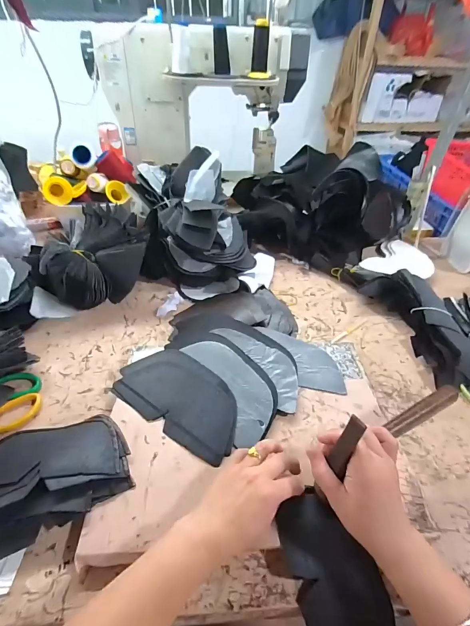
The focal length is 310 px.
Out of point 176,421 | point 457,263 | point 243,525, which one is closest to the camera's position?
point 243,525

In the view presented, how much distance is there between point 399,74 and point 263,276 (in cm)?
176.8

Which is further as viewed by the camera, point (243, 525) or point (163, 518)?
point (163, 518)

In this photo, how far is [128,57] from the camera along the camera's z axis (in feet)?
2.654

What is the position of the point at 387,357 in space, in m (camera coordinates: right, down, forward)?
(0.278, 0.082, 0.573)

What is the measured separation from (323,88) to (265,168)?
4.139ft

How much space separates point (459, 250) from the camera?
0.785 meters

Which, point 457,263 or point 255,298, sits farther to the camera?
point 457,263

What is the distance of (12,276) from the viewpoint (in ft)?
1.909

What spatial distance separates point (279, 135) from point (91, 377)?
2.141 metres

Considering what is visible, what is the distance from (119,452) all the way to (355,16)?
86.46 inches

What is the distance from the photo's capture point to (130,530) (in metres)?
0.348

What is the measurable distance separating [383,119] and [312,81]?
18.91 inches

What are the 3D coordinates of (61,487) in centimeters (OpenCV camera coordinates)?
(-19.9, 20.0, 36.0)

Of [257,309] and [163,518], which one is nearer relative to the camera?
[163,518]

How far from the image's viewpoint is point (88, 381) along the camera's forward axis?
1.710ft

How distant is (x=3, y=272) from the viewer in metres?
0.582

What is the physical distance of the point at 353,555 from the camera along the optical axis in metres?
0.338

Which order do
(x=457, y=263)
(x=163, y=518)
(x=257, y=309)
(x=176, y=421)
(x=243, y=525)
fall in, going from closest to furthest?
1. (x=243, y=525)
2. (x=163, y=518)
3. (x=176, y=421)
4. (x=257, y=309)
5. (x=457, y=263)

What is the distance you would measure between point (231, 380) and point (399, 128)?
6.773 feet

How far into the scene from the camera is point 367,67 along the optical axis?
167.3 centimetres

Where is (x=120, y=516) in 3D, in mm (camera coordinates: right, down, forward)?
(-129, 231, 357)

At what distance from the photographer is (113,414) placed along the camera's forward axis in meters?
0.455
